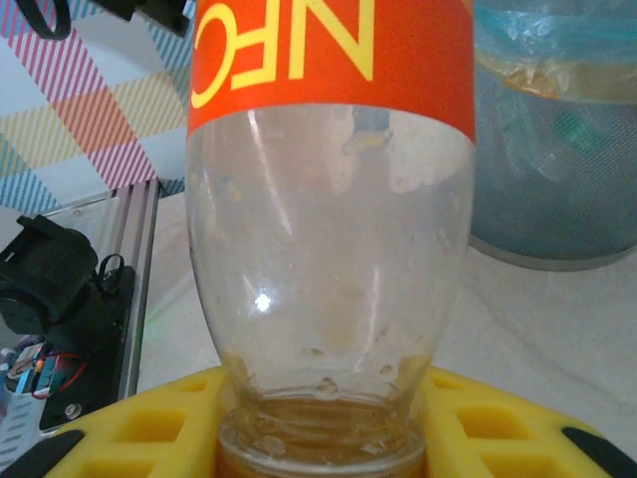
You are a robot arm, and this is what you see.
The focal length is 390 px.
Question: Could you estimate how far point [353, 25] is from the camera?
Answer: ~0.061 m

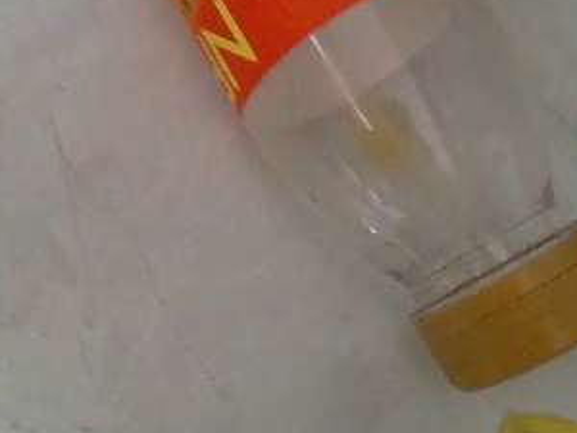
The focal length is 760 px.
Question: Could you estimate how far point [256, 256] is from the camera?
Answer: ~0.189 m

